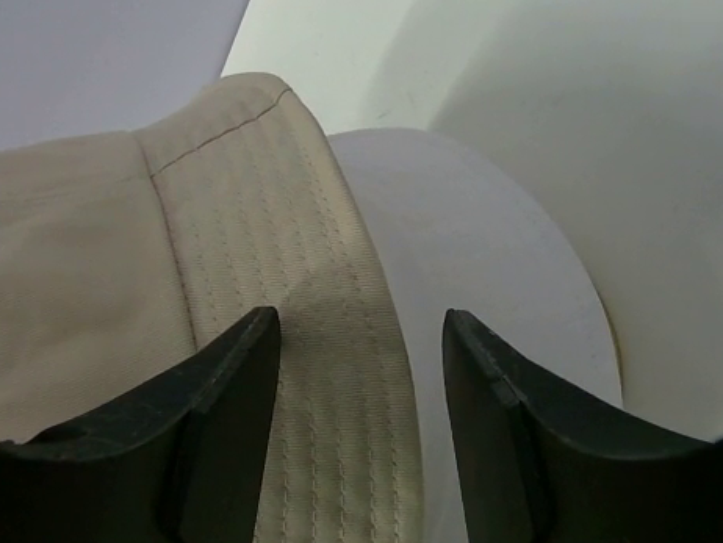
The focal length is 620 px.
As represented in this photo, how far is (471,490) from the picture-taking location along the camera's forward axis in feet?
0.368

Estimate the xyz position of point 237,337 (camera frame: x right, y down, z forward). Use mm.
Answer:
(-24, 13, 122)

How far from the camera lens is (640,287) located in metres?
0.268

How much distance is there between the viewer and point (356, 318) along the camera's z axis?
13.9cm

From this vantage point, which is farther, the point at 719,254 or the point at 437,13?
the point at 437,13

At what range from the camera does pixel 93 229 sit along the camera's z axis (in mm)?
160

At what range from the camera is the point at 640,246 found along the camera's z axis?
267mm

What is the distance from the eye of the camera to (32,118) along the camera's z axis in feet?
1.896

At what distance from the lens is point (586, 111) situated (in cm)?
28.7

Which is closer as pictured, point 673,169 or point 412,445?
point 412,445

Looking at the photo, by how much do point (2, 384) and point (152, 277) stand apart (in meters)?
0.041

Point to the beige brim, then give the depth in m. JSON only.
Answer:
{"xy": [302, 329], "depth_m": 0.143}

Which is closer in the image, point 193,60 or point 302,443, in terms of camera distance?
point 302,443

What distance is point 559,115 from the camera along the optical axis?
0.298 metres

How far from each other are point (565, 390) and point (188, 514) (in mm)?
55

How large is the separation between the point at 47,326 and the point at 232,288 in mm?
45

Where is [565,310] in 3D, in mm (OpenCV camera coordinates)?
(65, 12, 198)

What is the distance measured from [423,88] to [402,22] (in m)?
0.051

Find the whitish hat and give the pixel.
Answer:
(490, 251)
